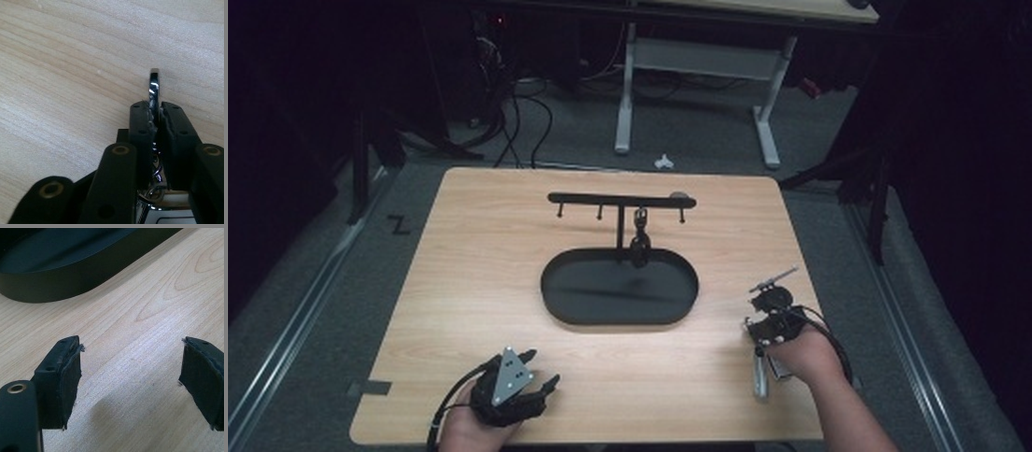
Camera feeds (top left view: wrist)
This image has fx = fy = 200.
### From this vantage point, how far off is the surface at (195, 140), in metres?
0.072 metres

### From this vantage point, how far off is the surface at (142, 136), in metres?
0.077 metres

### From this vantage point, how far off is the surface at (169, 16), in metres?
0.107 metres

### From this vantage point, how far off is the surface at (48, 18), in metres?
0.114 metres

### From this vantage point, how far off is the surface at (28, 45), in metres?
0.116 metres

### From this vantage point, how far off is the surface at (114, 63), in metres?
0.110 metres

